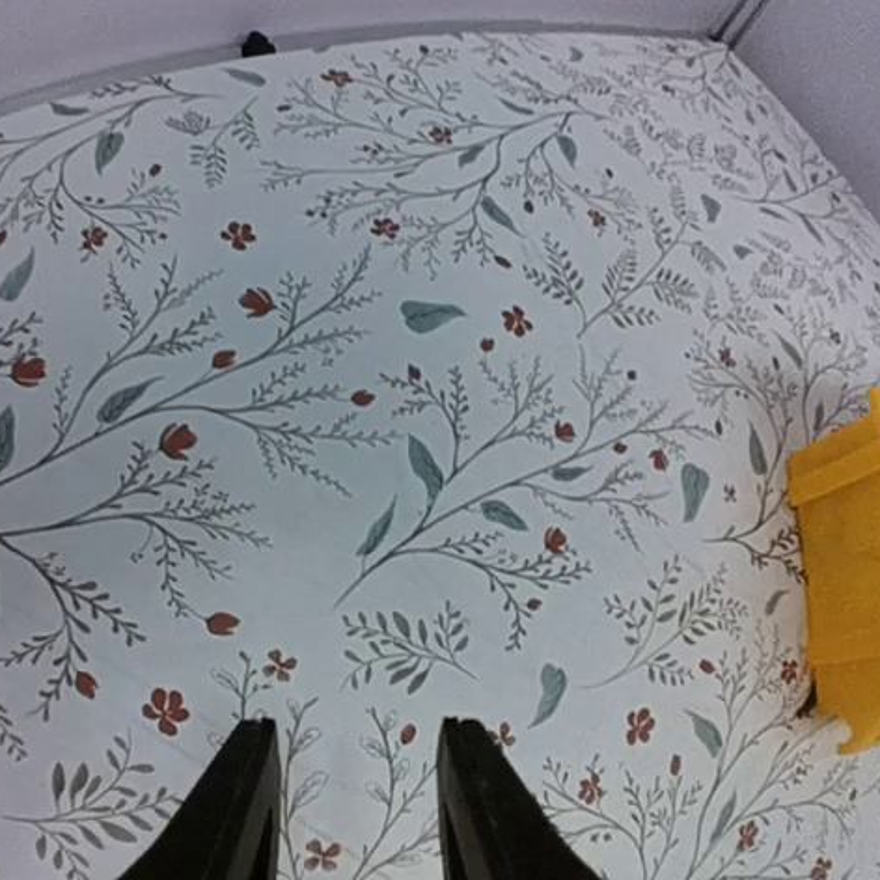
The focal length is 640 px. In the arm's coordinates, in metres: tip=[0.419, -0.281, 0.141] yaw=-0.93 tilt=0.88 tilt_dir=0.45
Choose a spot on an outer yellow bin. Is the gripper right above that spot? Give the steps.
Outer yellow bin: at (871, 655)
Spot straight below the gripper: (281, 711)
Offset right in the picture ≈ 0.267 m
Offset up in the picture ≈ -0.003 m
Picture right, in the arm's axes = (cos(yaw), sin(yaw)) = (cos(-0.93), sin(-0.93)) = (0.598, -0.802)
Picture up, in the arm's axes = (-sin(yaw), cos(yaw)) = (0.802, 0.598)
Move = offset right · picture right + offset up · picture up = 0.267 · (0.598, -0.802) + (-0.003) · (0.802, 0.598) = (0.157, -0.216) m
New position = tip + move = (0.419, -0.281) + (0.157, -0.216) = (0.576, -0.497) m
Distance to move = √(0.157² + (-0.216)²) = 0.267 m
Lined up (within 0.02 m)? 0.267 ≥ 0.02, so no
